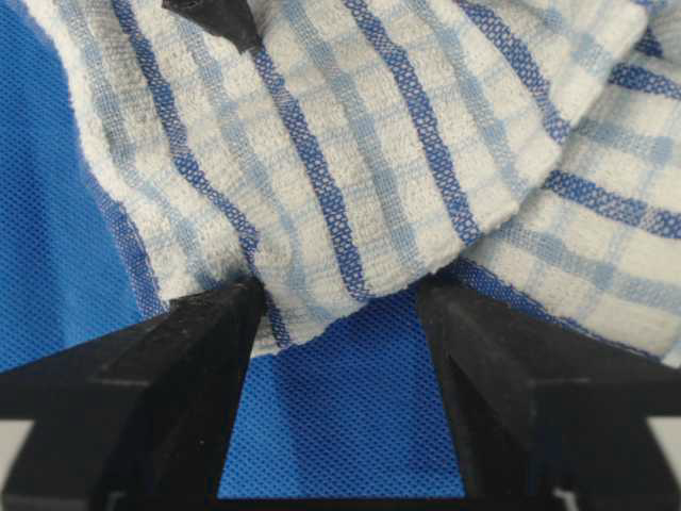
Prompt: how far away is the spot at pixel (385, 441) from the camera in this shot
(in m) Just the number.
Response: 0.167

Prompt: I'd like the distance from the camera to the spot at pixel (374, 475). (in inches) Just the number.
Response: 6.6

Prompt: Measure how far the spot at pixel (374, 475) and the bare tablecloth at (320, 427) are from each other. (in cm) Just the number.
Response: 1.7

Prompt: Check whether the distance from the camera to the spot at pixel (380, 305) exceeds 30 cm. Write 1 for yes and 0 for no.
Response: 0

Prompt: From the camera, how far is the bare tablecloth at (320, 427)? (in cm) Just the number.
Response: 16.8

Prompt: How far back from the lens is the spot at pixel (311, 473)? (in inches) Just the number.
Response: 6.6

